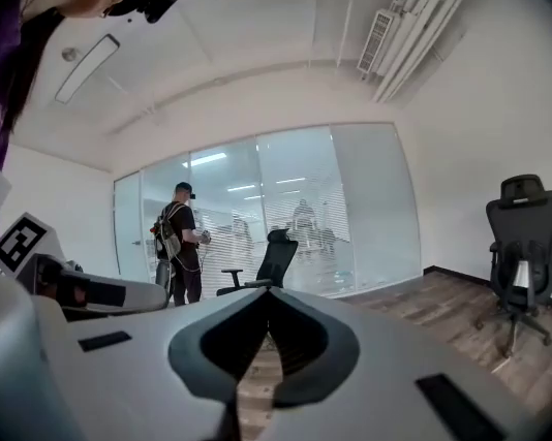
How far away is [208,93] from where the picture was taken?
2011 mm

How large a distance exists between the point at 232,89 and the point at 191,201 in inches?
75.92

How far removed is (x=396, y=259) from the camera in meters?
1.817

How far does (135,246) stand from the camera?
7.045 feet

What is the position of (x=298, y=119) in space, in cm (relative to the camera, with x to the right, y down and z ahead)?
(32.1, -141.8, 192.8)

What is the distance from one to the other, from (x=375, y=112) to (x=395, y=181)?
110.9cm

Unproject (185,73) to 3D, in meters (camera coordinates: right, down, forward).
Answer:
(-1.301, -2.099, 1.499)

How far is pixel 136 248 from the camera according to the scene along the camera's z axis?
214.6cm

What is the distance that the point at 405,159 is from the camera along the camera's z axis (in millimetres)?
1793

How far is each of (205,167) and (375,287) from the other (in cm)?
291.6

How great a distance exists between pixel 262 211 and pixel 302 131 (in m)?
1.237

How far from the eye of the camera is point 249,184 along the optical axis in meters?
2.016

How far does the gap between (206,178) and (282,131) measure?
1275 millimetres

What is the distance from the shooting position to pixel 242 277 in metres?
2.019

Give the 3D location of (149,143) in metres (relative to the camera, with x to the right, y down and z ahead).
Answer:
(-2.264, -1.356, 2.114)

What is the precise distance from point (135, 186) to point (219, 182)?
5.610 ft

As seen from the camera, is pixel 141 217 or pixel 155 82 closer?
pixel 155 82

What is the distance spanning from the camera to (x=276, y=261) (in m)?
1.624

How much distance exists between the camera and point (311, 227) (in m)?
1.937
